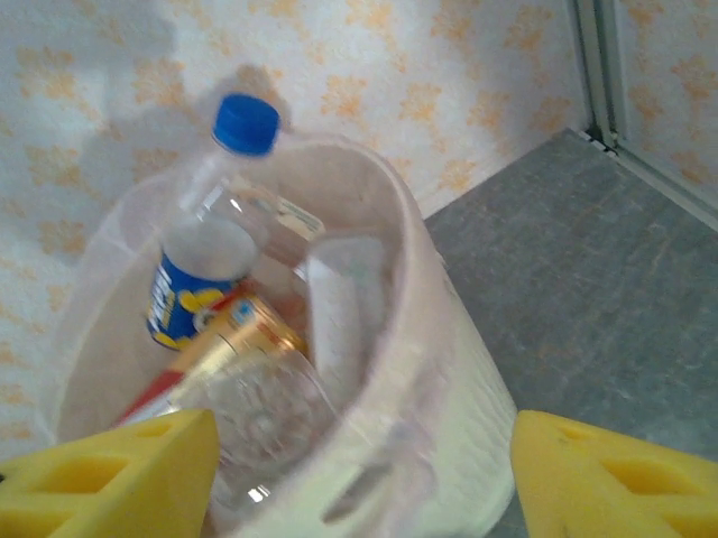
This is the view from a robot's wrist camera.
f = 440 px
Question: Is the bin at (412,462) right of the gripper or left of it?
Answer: right

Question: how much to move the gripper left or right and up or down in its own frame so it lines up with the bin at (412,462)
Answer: right: 23 millimetres, down: 107 millimetres

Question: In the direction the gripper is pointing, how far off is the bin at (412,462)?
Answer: 81 millimetres

